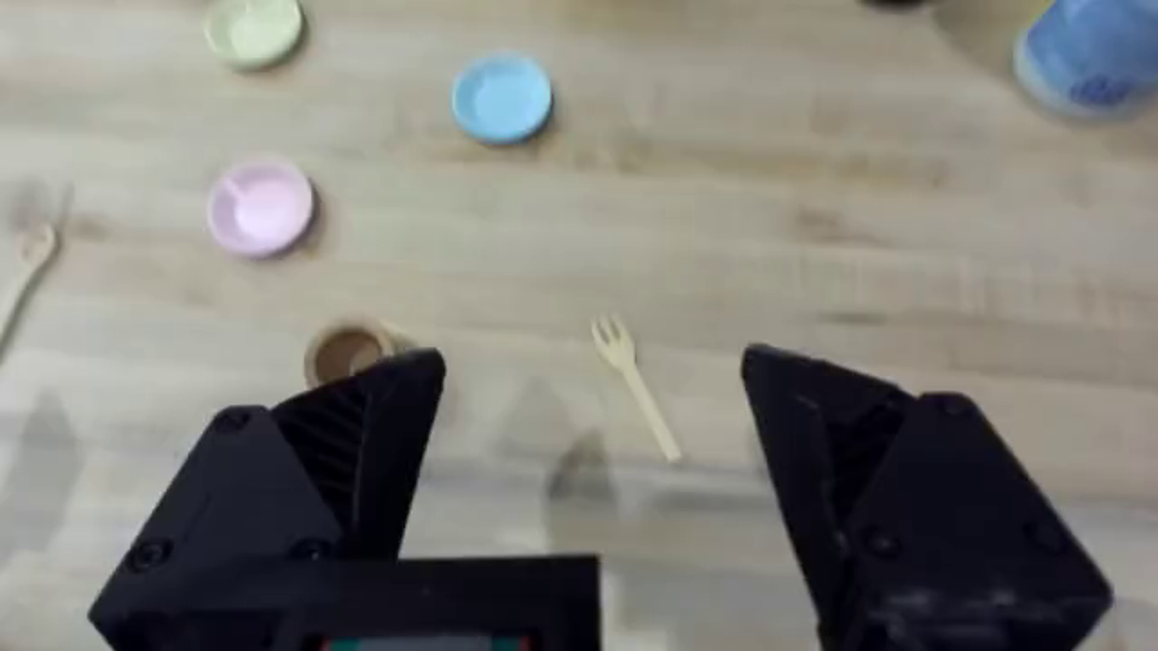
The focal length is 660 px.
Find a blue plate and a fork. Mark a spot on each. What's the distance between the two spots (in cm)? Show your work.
Blue plate: pixel (500, 100), depth ≈ 52.8 cm
Fork: pixel (608, 331), depth ≈ 47.5 cm
Offset in the image plane ≈ 20.3 cm
Depth offset = 52.8 - 47.5 = 5.3 cm
Straight-line distance = √(offset in the image plane² + depth offset²) = √(20.3² + 5.3²) = 21.0 cm
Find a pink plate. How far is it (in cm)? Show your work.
Location: (263, 192)
Edges: (208, 208), (312, 208)
Size in pixels = 312 - 208 = 104 px
Real size ≈ 8.0 cm
Distance from the camera = focal length · real size / size in pixels = 660 · 8.0 / 104 = 50.8 cm
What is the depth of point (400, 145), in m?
0.52
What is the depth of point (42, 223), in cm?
51.4
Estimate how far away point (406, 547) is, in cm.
44.1
